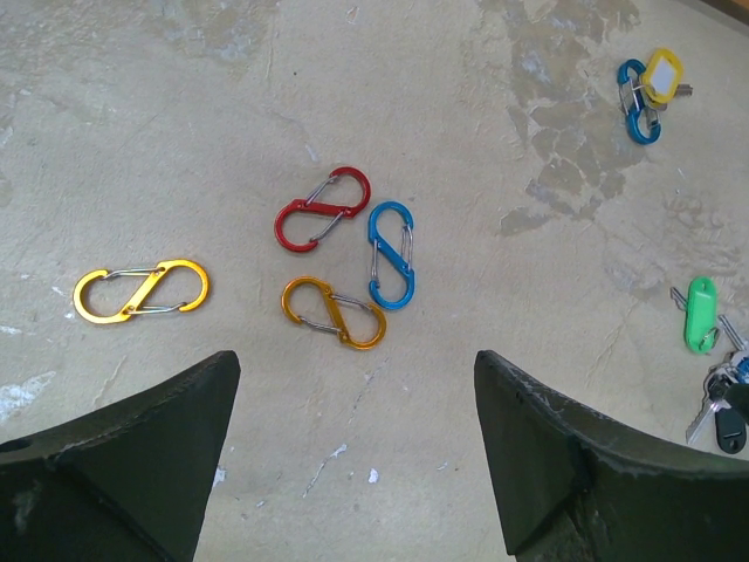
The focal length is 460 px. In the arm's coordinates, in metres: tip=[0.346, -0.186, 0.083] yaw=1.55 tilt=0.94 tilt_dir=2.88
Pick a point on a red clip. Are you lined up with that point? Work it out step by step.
Red clip: pixel (300, 205)
Where the gripper would land if it went straight down: (316, 348)
Offset right in the image ≈ -0.010 m
Offset up in the image ≈ 0.064 m
Image right, in the arm's axes = (cos(yaw), sin(yaw)) = (cos(1.55), sin(1.55)) = (0.021, 1.000)
Image up, in the arm's axes = (-sin(yaw), cos(yaw)) = (-1.000, 0.021)
Move = offset right × image right + offset up × image up = -0.010 × (0.021, 1.000) + 0.064 × (-1.000, 0.021) = (-0.064, -0.009) m
New position = tip + move = (0.346, -0.186) + (-0.064, -0.009) = (0.282, -0.195) m
Distance to move = √((-0.064)² + (-0.009)²) = 0.065 m
Lined up (within 0.02 m)? 0.065 ≥ 0.02, so no
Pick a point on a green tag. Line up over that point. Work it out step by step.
Green tag: pixel (700, 333)
Where the gripper would land if it went straight down: (316, 348)
Offset right in the image ≈ 0.239 m
Offset up in the image ≈ 0.003 m
Image right, in the arm's axes = (cos(yaw), sin(yaw)) = (cos(1.55), sin(1.55)) = (0.021, 1.000)
Image up, in the arm's axes = (-sin(yaw), cos(yaw)) = (-1.000, 0.021)
Move = offset right × image right + offset up × image up = 0.239 × (0.021, 1.000) + 0.003 × (-1.000, 0.021) = (0.002, 0.239) m
New position = tip + move = (0.346, -0.186) + (0.002, 0.239) = (0.348, 0.053) m
Distance to move = √(0.002² + 0.239²) = 0.239 m
Lined up to begin with (within 0.02 m)? 0.239 ≥ 0.02, so no
